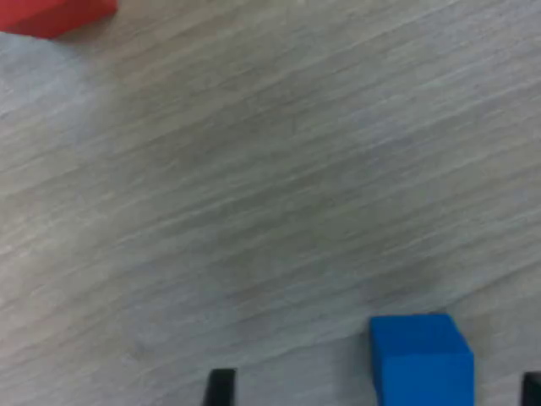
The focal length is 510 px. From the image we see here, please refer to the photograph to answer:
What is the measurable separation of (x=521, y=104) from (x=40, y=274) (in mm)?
161

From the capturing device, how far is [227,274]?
0.170 meters

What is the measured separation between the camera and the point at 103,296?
0.573ft

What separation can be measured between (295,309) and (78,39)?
108 millimetres

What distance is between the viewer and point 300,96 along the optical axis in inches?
6.15

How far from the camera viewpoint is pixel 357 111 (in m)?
0.156

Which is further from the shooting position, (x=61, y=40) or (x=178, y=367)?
(x=178, y=367)

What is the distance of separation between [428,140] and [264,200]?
0.176 feet

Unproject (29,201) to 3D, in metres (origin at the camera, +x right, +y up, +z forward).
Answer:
(-0.078, 0.001, 0.169)

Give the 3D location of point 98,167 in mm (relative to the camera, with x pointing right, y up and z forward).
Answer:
(-54, 12, 165)

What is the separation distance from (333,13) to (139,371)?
0.437 feet

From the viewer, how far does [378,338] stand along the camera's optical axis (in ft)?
0.514

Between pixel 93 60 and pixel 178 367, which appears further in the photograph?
pixel 178 367

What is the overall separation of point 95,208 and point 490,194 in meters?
0.124

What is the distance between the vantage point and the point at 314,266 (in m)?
0.168

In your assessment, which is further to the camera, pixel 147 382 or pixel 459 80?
pixel 147 382

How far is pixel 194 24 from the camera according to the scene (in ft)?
0.504

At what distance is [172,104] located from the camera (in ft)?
0.522

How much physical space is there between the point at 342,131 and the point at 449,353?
7.1 centimetres

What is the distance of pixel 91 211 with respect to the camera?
0.169 m

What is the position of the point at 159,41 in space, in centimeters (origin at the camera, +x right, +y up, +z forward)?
(-3.3, 4.9, 15.5)
